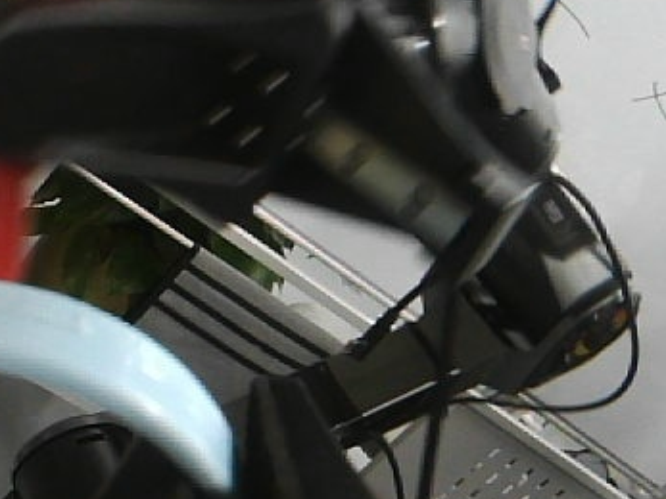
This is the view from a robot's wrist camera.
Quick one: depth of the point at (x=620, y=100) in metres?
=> Approximately 1.352 meters
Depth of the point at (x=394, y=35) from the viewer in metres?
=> Approximately 0.218 meters
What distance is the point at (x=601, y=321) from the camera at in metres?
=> Approximately 0.517 meters
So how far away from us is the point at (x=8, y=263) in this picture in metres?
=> Approximately 0.162 meters
